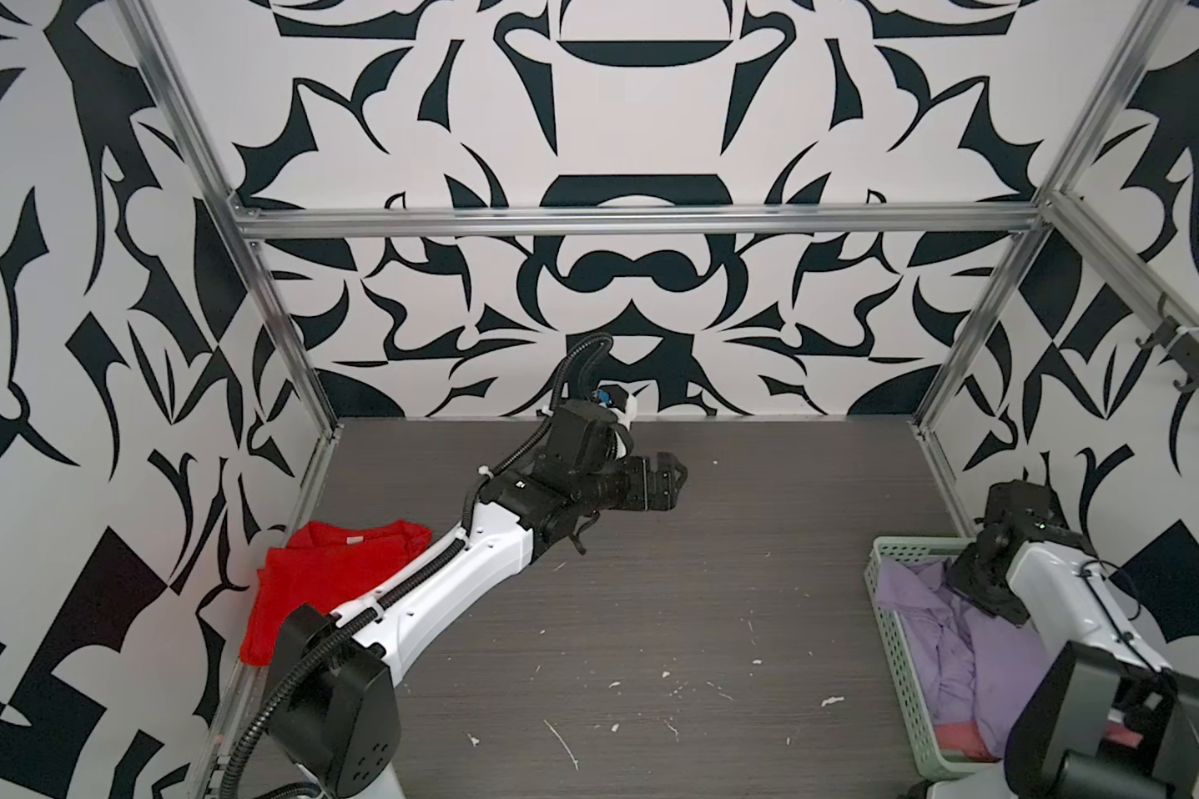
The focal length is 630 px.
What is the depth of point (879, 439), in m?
1.23
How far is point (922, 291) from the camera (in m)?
1.07
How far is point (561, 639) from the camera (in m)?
0.95
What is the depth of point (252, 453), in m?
1.03
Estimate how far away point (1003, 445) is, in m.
1.06
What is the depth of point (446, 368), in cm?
118.7
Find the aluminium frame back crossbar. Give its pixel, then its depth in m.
(256, 226), 0.953 m
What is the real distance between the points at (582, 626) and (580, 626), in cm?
0.4
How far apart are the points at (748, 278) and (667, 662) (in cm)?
63.9
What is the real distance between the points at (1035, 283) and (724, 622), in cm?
72.8
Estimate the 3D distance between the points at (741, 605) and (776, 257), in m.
0.56
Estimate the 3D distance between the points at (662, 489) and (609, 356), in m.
0.51
